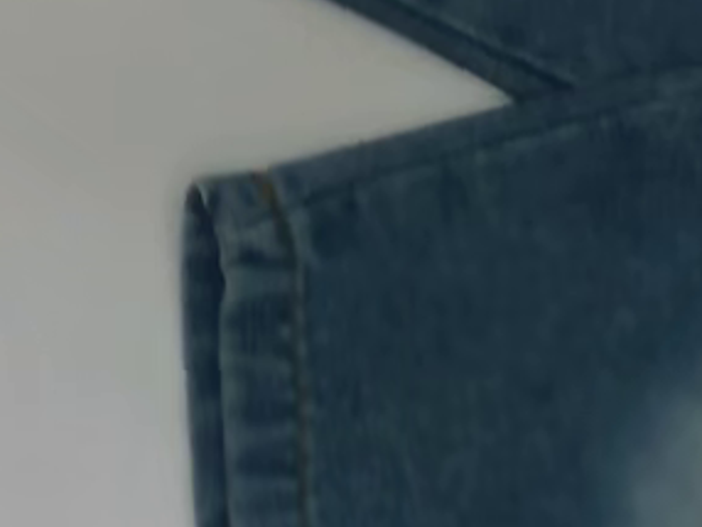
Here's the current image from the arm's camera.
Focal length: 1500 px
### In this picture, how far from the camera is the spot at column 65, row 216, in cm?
29.1 cm

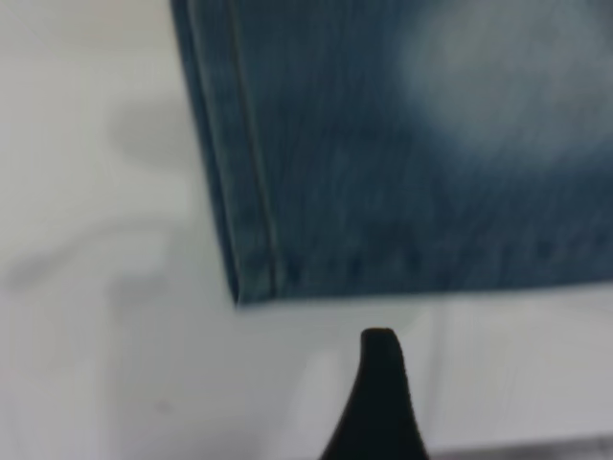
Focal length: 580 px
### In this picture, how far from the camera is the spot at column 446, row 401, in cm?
26.8 cm

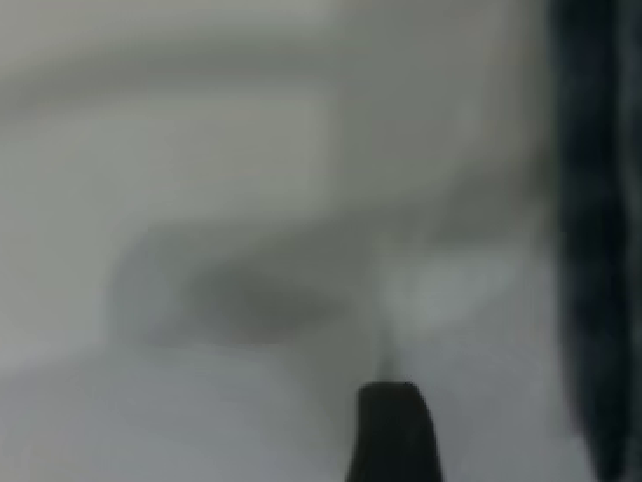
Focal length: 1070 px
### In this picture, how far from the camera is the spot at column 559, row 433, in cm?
13.3 cm

